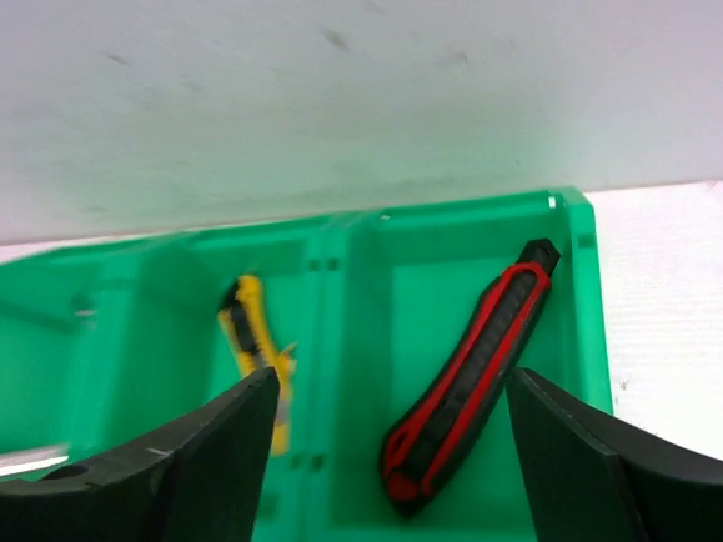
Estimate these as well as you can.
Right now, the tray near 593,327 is 0.10 meters from the gripper tips.
